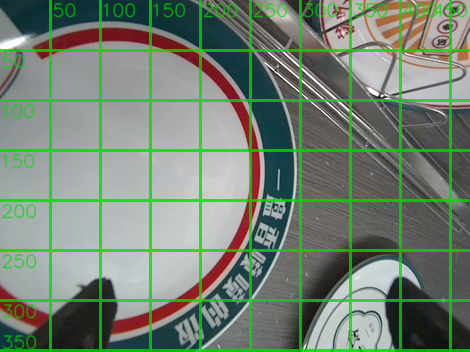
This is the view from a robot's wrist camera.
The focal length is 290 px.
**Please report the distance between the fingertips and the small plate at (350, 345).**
around 26.5 centimeters

